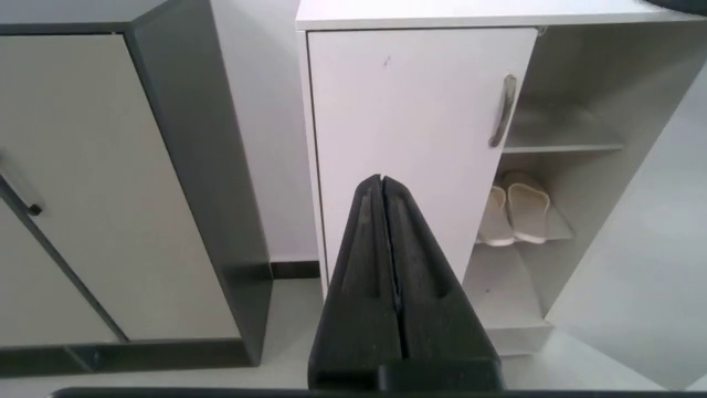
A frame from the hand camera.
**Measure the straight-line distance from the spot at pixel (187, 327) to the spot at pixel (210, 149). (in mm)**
Approximately 367 mm

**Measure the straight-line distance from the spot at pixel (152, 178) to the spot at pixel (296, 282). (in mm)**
Approximately 593 mm

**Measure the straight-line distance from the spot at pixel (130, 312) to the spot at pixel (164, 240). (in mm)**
Approximately 228 mm

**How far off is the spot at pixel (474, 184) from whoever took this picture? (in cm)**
Approximately 49.1 cm

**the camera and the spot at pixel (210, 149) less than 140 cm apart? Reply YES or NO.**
YES

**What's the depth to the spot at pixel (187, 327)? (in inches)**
Approximately 27.8 in

